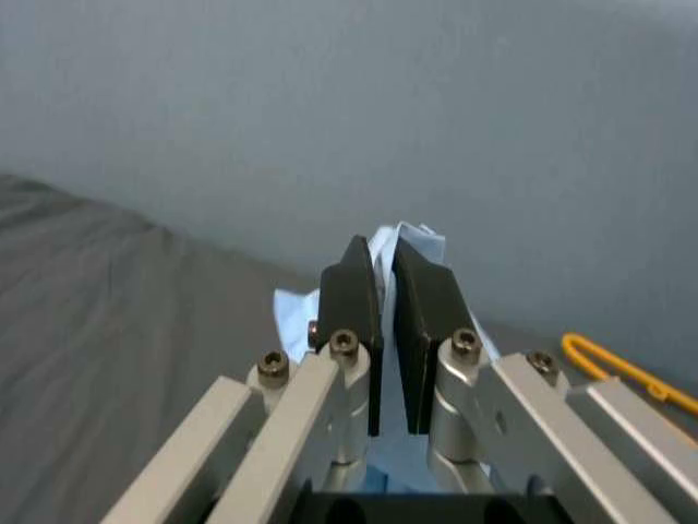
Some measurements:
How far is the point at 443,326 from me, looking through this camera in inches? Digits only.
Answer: 3.9
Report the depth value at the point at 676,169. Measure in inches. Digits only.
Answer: 17.5
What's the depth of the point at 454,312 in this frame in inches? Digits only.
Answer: 4.1
